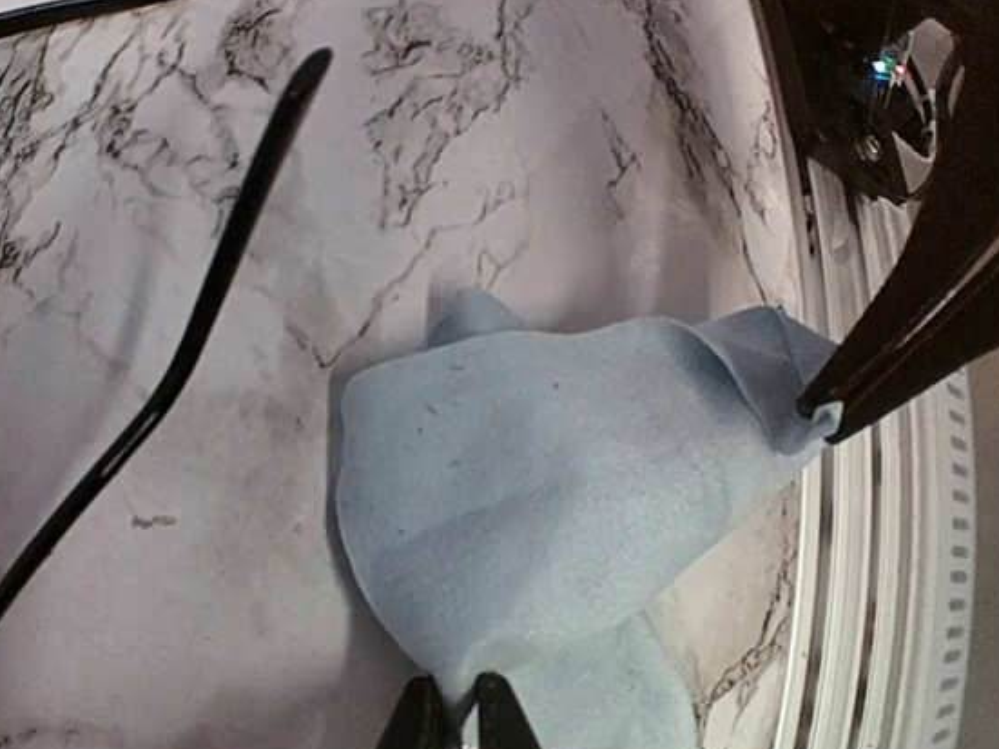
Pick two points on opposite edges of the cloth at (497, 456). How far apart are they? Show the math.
True size: about 7.1 cm
Opposite edges: (347, 389), (708, 550)
Apparent size = sqrt((708 - 347)^2 + (550 - 389)^2) = 395 px
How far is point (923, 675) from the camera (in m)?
0.156
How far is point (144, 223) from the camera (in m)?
0.105
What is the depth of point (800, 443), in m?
0.103
